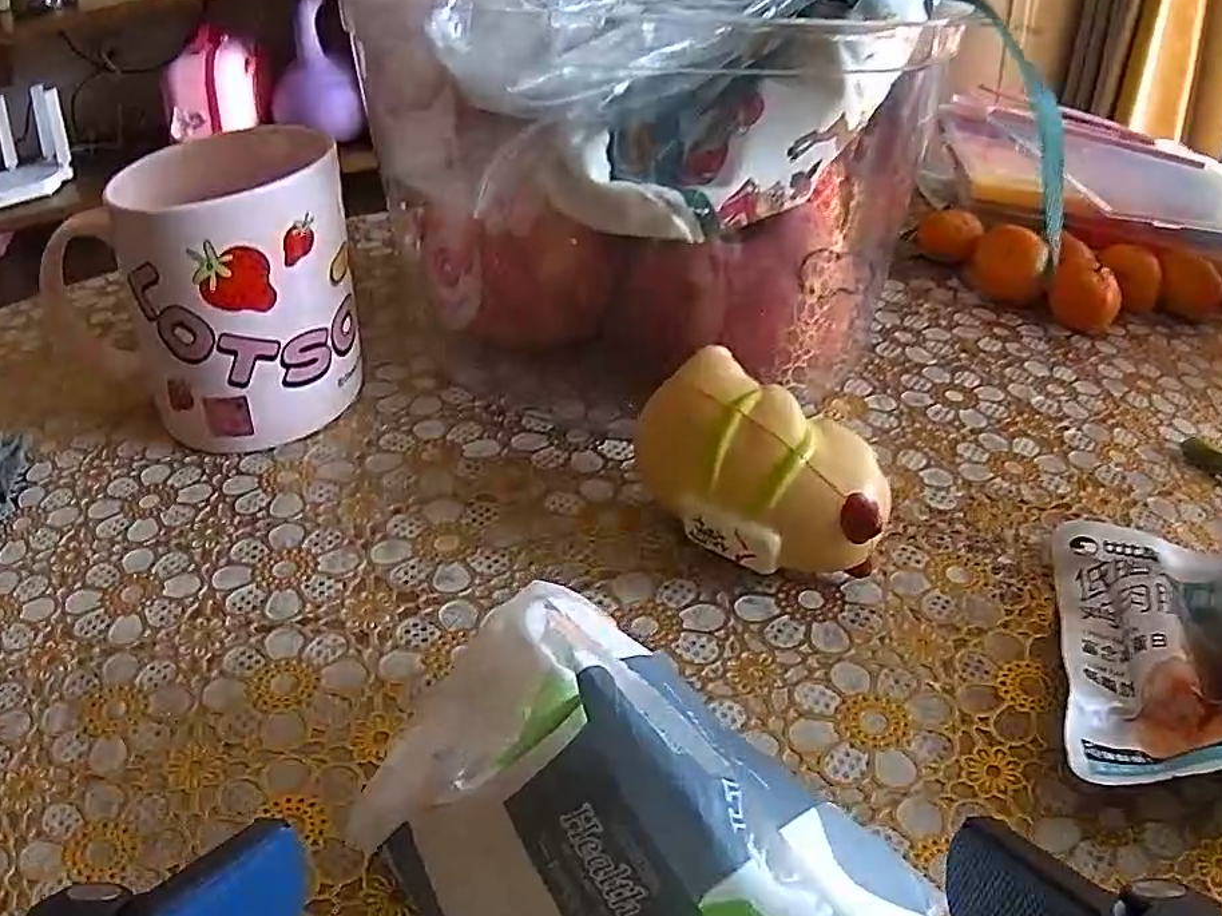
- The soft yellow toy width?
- 4.5cm
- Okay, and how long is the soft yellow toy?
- 7.4cm
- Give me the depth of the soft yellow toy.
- 26.1cm
